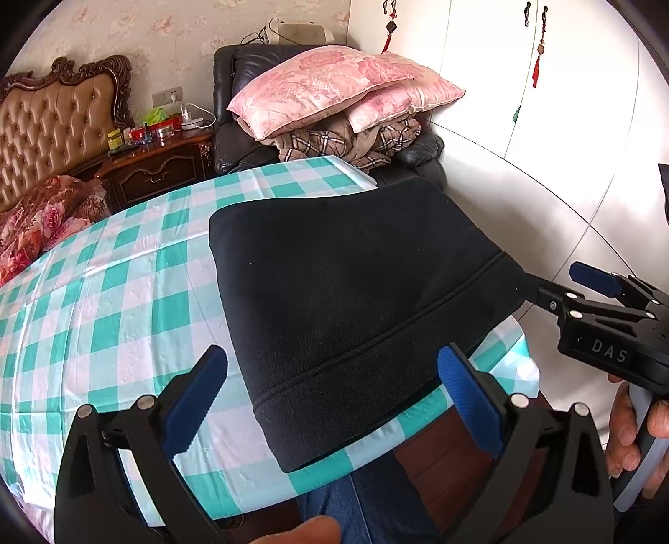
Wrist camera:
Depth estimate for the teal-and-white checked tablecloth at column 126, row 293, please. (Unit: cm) 27.6
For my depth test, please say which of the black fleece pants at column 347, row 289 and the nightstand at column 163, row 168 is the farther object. nightstand
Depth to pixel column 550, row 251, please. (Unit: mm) 661
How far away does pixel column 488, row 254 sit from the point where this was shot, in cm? 24.3
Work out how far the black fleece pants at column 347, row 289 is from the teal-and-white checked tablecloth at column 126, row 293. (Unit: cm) 31.2
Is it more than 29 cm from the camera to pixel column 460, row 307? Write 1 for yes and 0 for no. 0
